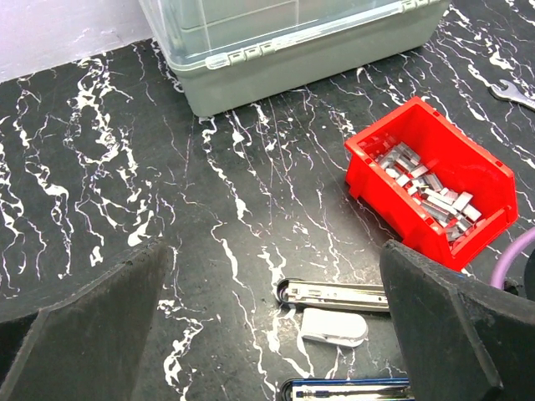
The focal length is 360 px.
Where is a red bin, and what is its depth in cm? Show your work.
Location: (470, 171)
Endpoints: (370, 126), (493, 240)
Size in pixels = √((493 − 370)² + (240 − 126)²) = 168 px
True size ≈ 18.5 cm
Distance from the camera = focal length × true size / size in pixels = 360 × 18.5 / 168 = 39.6 cm
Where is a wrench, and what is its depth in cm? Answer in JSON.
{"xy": [509, 93], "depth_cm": 53.7}
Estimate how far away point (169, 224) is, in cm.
43.9
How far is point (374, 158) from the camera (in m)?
0.472
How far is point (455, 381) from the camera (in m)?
0.088
